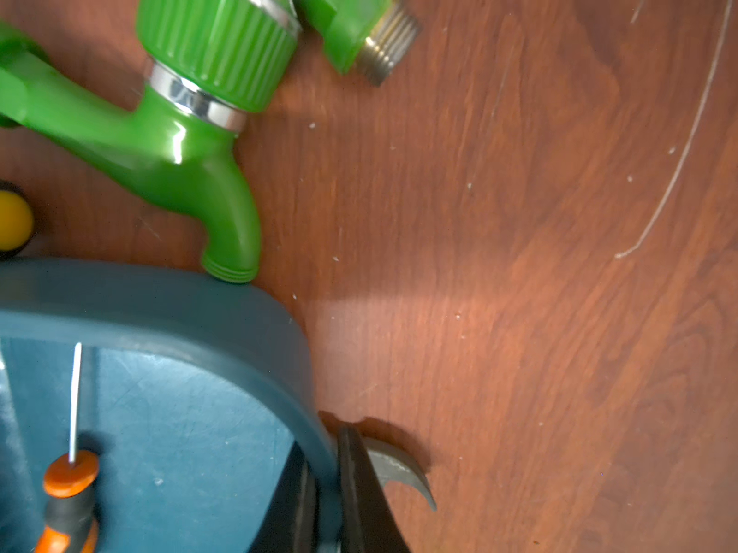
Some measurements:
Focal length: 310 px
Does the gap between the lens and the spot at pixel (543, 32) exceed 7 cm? yes
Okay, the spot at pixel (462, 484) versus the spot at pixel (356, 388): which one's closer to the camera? The spot at pixel (356, 388) is closer to the camera.
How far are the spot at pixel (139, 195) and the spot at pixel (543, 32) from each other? approx 14.1 cm
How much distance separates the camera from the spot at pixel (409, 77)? I'd estimate 10.7 cm.
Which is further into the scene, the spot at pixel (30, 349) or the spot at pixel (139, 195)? The spot at pixel (30, 349), it's more distant.
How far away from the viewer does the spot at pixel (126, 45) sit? Estimated at 8.9 cm.
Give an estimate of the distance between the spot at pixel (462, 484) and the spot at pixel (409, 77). 18.7 cm
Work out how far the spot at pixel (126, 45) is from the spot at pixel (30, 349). Best guess: 11.5 cm.
